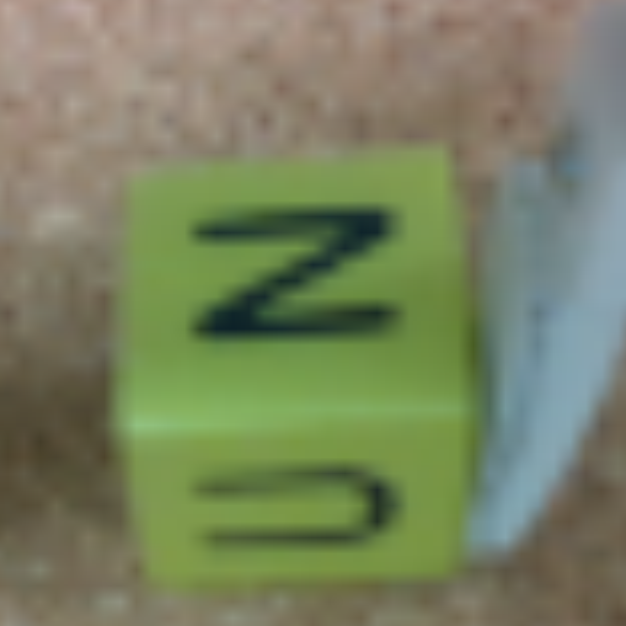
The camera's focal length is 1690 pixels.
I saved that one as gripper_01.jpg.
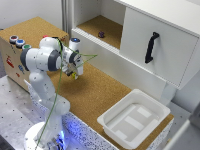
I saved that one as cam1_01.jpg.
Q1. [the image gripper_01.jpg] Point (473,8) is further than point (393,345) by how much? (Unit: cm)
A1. 6.3

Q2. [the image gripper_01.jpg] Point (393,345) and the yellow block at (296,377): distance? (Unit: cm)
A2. 1.0

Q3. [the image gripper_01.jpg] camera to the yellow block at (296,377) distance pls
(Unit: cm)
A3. 16.9

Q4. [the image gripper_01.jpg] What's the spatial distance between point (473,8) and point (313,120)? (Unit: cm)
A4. 2.9

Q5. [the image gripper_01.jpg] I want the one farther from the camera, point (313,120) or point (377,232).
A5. point (313,120)

